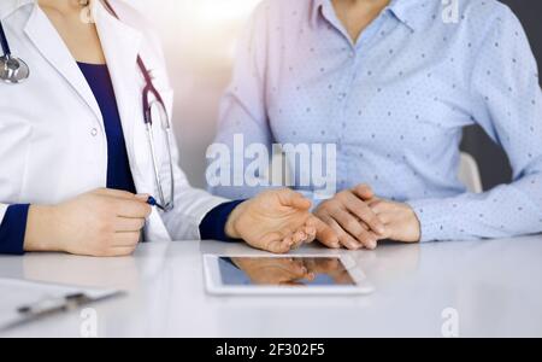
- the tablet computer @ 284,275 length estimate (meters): 0.23
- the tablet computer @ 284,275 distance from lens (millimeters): 1635
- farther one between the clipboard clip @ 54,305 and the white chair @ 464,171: white chair
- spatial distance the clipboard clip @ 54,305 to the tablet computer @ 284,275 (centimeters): 35
